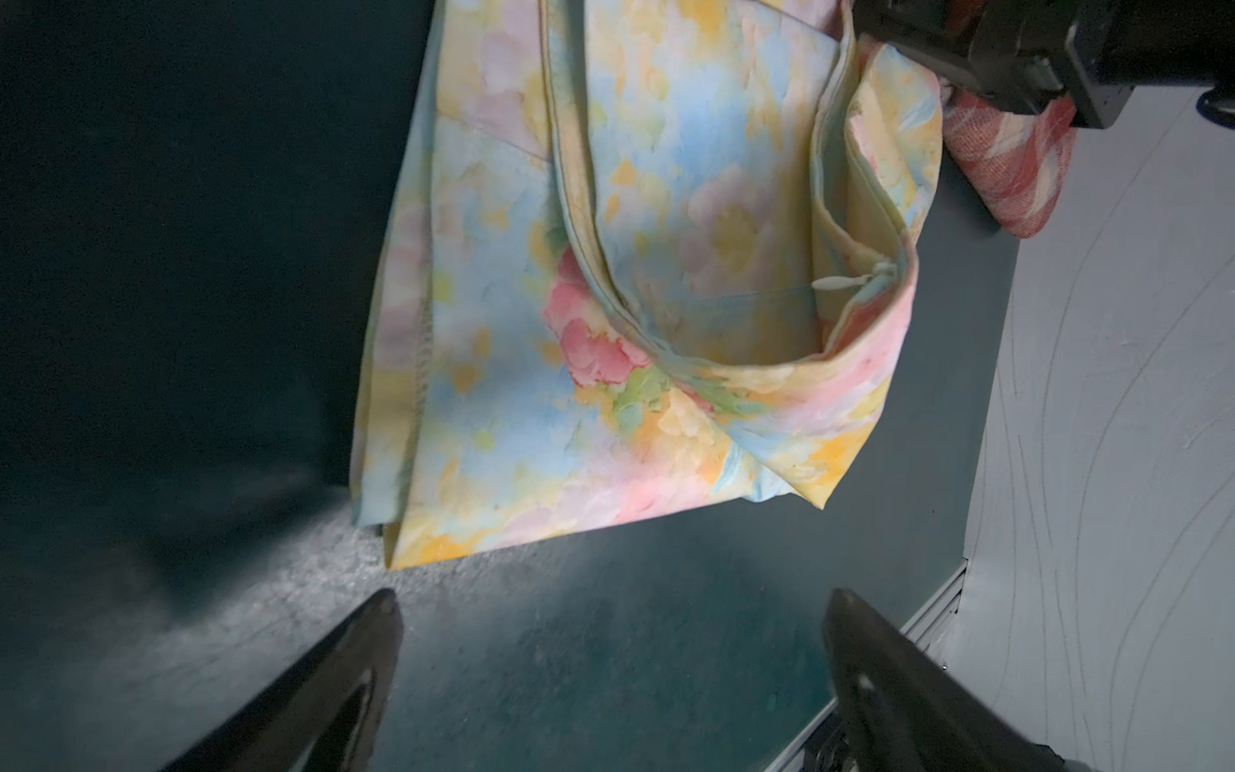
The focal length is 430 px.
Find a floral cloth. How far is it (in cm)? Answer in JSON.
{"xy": [649, 269], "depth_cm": 14.2}
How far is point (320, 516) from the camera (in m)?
0.11
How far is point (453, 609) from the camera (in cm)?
13.8
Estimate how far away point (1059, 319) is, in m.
0.47
